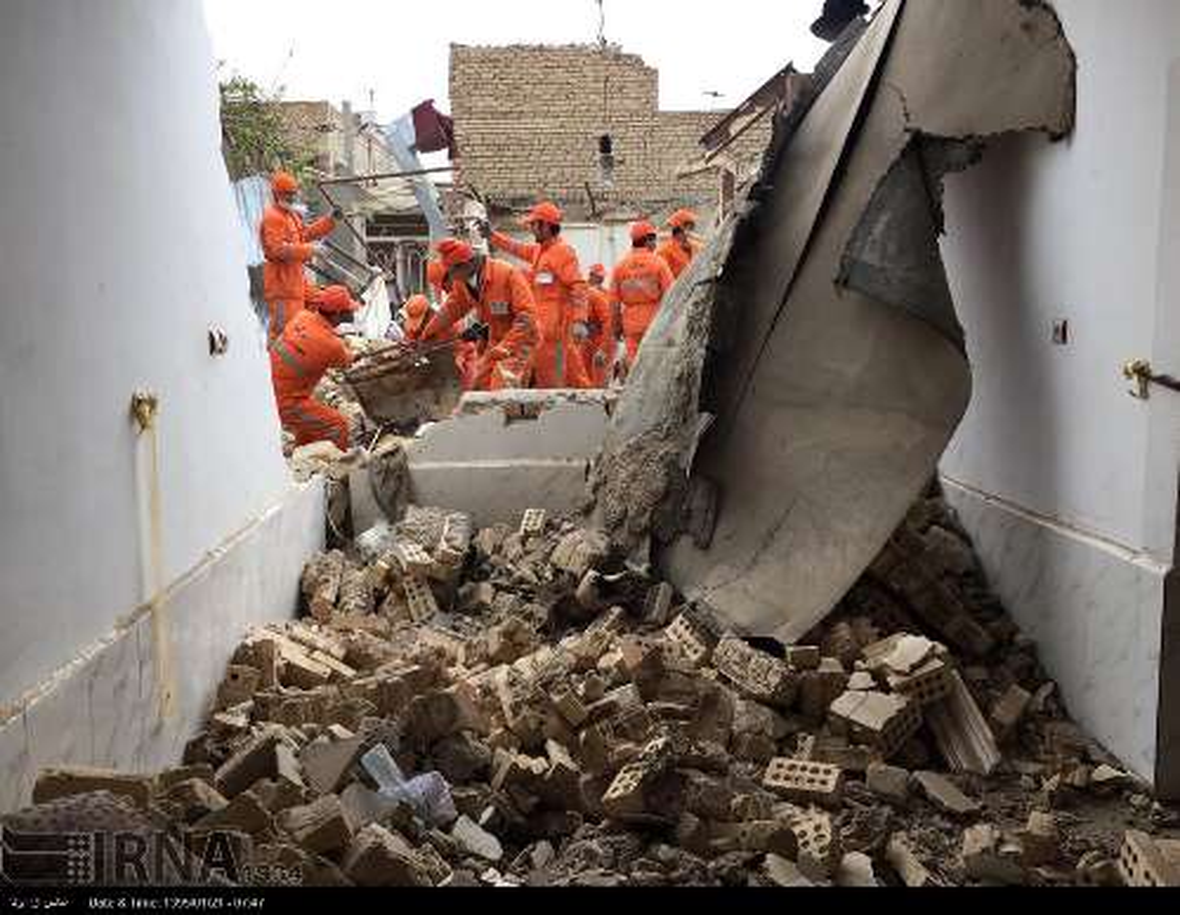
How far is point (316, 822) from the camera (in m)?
2.512
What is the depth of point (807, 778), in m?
3.293
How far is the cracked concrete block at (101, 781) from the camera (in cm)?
239.6
